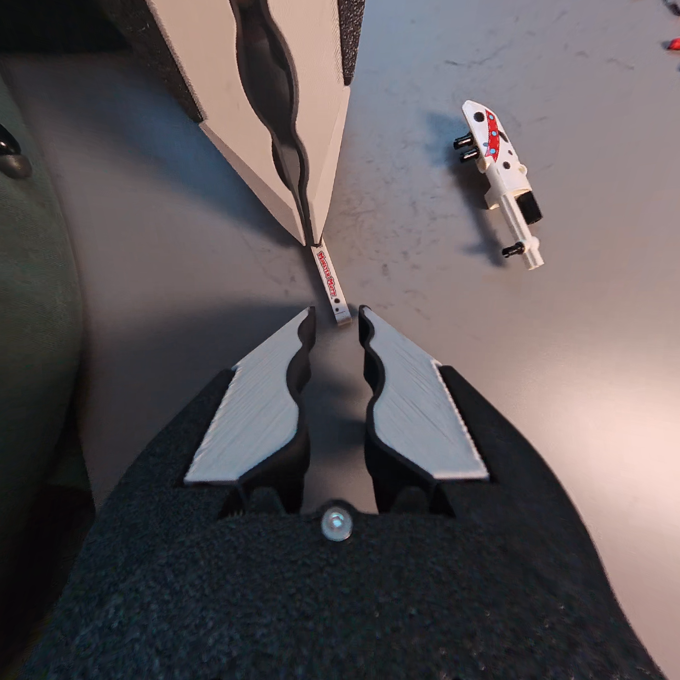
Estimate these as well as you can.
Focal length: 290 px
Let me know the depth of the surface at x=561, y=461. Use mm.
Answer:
Around 148 mm.
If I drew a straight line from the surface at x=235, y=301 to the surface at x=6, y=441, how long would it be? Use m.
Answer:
Around 0.115 m.
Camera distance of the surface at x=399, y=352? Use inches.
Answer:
Around 4.0 in.
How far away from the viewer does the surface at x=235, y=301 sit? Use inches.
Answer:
Around 6.4 in.
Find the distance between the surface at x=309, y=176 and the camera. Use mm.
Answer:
Around 126 mm.
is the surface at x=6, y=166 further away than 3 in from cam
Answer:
Yes.
